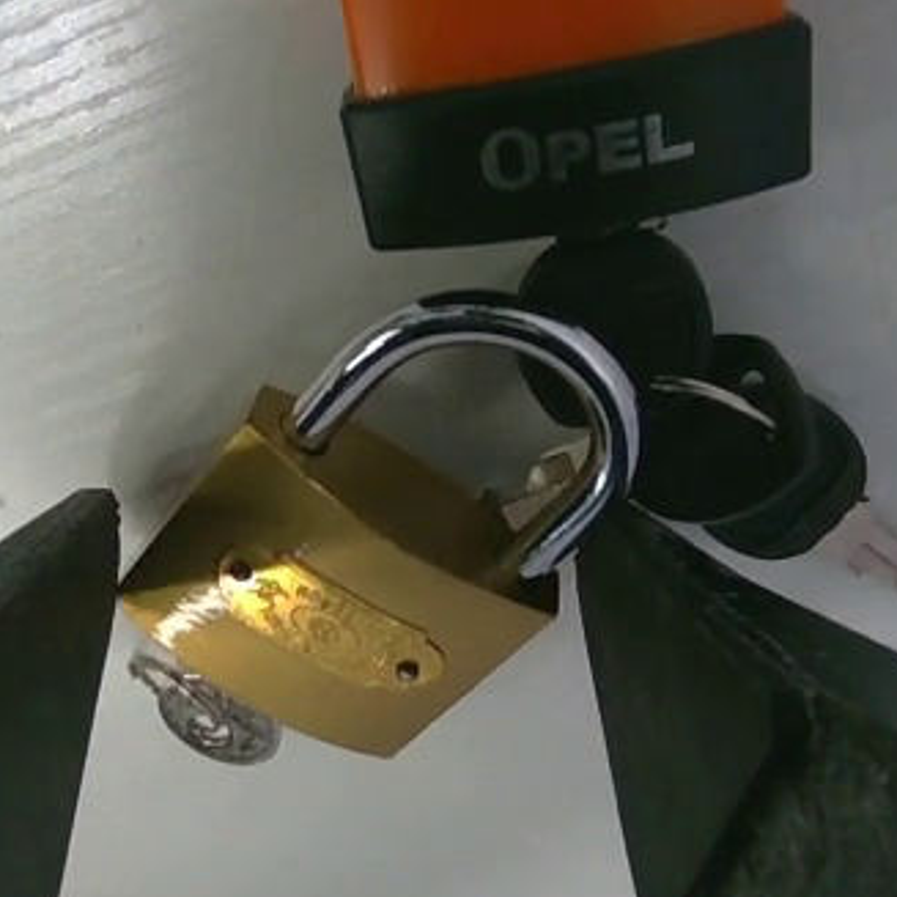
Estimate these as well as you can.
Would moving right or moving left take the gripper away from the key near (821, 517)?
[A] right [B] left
B
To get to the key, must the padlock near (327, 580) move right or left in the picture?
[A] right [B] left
A
